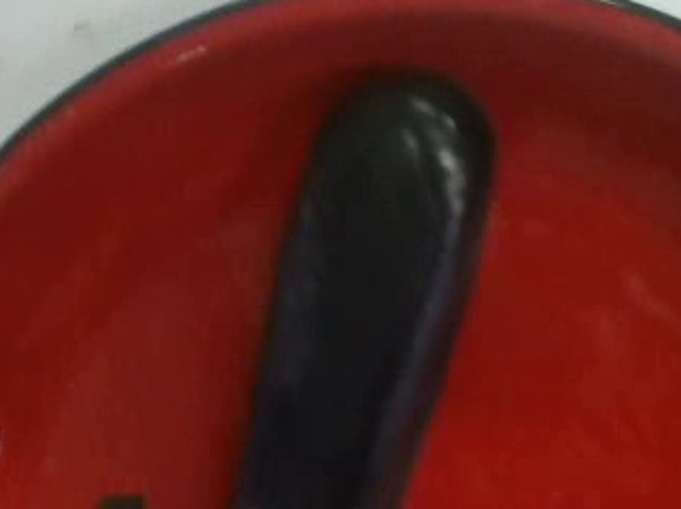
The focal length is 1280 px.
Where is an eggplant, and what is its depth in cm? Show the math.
Pixel: (363, 367)
Edges: (260, 356), (433, 409)
Span in pixels = √((433 − 260)² + (409 − 356)²) = 181 px
Real span ≈ 3.7 cm
Distance from the camera = focal length × real span / span in pixels = 1280 × 3.7 / 181 = 26.2 cm
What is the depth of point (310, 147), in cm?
29.0
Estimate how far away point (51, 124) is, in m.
0.278
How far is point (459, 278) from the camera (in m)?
0.258
